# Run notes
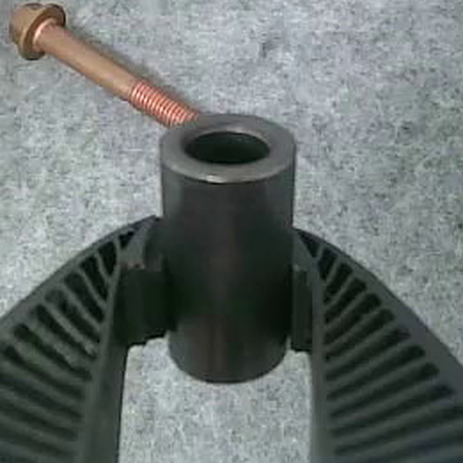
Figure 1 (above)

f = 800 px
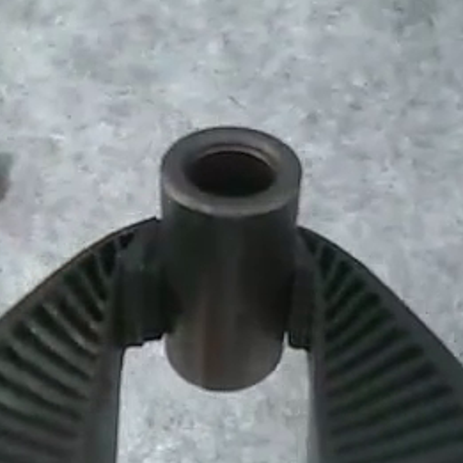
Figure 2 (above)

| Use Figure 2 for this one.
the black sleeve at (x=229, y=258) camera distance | 4.4 inches |
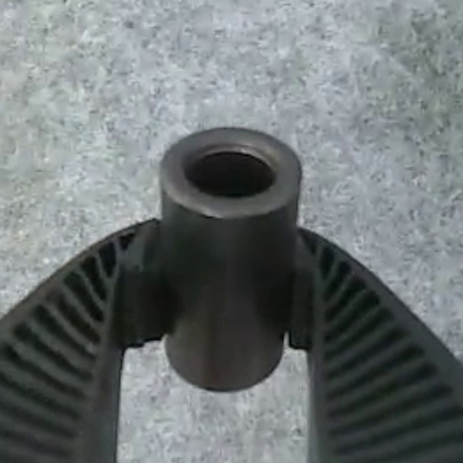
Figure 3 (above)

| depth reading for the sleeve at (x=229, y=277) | 4.5 inches |
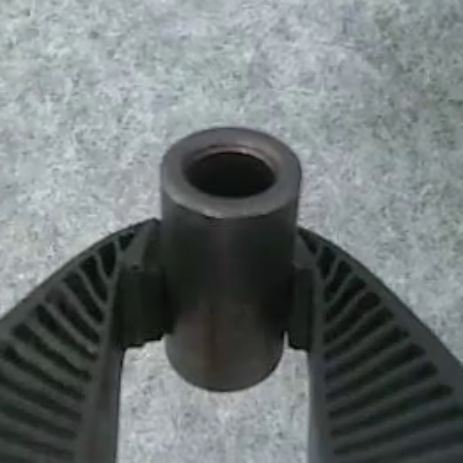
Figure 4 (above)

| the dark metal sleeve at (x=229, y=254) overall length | 1.7 inches |
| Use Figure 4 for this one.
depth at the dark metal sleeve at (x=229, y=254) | 4.4 inches |
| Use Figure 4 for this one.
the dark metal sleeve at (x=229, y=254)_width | 0.8 inches |
